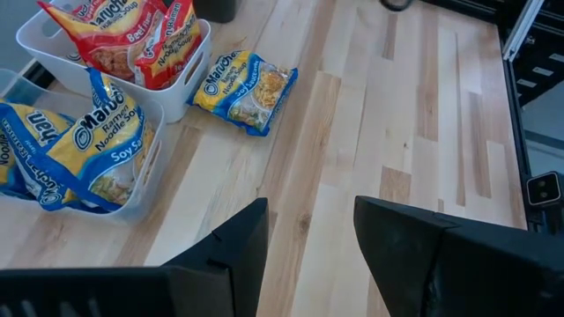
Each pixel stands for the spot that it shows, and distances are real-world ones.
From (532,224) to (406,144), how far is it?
0.715 feet

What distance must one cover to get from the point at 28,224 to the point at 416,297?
40.5cm

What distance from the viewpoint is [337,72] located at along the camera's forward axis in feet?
1.65

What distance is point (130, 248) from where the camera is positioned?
0.32 meters

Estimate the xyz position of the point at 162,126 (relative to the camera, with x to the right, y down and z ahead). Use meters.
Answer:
(-0.154, -0.044, 0.359)

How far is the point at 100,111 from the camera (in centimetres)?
26.5

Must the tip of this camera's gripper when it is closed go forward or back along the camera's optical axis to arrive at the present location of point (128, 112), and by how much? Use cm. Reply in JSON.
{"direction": "forward", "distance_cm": 18.5}

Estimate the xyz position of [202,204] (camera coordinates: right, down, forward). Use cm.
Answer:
(-10.3, 5.5, 35.8)

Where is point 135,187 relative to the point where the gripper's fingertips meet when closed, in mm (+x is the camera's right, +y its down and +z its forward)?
(-164, 8, 182)

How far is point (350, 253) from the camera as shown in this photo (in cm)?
36.1

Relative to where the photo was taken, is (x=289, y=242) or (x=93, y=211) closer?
(x=93, y=211)

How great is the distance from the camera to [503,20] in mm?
650

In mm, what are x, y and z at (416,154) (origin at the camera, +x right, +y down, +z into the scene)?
(208, -11, 449)

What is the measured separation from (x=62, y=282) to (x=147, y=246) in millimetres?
328

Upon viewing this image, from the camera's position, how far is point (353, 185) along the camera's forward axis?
406 millimetres

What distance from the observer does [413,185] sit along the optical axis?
422 mm

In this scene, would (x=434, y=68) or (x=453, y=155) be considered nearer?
(x=453, y=155)

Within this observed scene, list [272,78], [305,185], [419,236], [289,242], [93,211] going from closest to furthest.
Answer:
[419,236] → [93,211] → [289,242] → [305,185] → [272,78]

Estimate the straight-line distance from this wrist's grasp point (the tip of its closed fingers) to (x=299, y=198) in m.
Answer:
0.28

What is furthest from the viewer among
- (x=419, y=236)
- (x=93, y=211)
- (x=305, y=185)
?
(x=305, y=185)

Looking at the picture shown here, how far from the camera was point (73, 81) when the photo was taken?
374mm

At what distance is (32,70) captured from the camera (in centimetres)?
39.2

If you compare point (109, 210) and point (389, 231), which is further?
point (109, 210)

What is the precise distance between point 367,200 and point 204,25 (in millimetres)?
381

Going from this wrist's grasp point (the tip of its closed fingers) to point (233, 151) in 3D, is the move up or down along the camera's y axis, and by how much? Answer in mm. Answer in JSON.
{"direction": "up", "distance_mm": 33}

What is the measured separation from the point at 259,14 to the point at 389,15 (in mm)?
281

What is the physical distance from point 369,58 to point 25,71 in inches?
21.25
